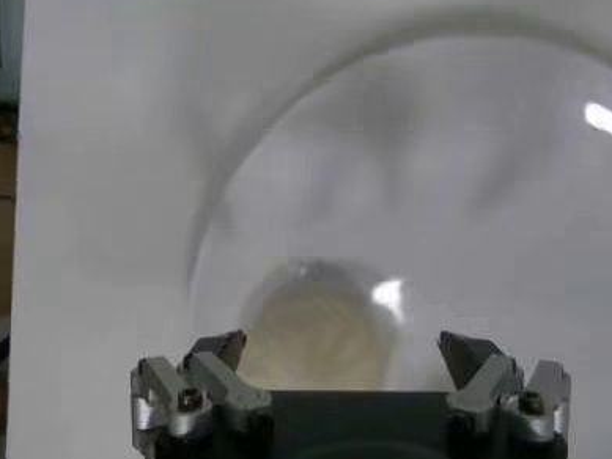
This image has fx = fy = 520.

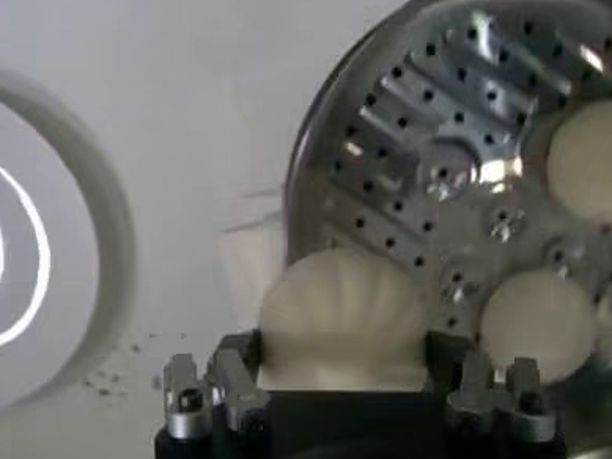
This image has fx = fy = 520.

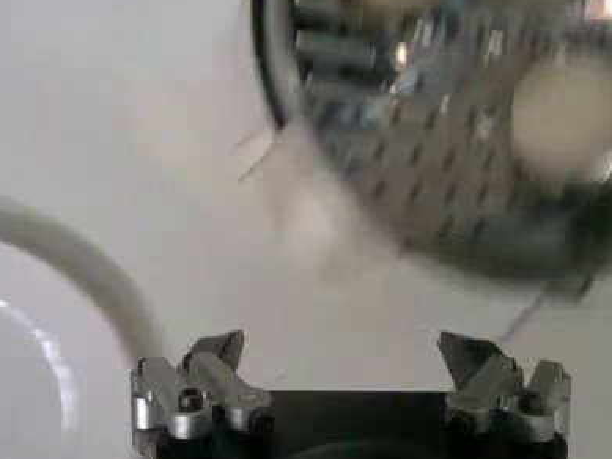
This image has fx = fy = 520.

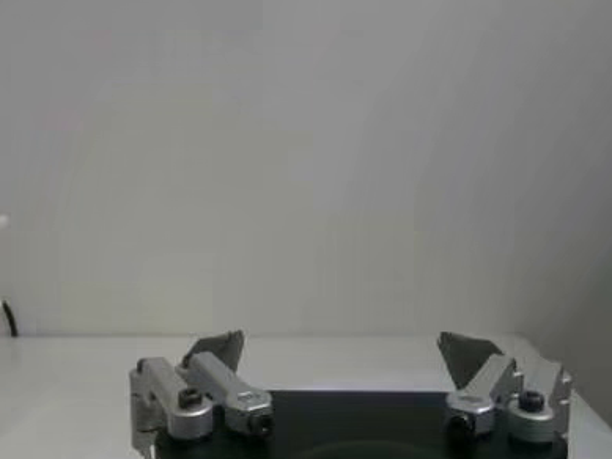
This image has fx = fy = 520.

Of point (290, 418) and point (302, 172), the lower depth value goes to point (290, 418).
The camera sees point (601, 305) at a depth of 0.624 meters.
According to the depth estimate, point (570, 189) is 0.597 meters from the camera.
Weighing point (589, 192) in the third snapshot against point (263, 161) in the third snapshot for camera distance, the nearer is point (589, 192) in the third snapshot.
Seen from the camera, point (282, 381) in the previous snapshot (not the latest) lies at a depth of 0.486 meters.
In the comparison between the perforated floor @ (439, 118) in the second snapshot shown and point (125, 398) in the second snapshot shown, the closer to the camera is the perforated floor @ (439, 118) in the second snapshot shown.
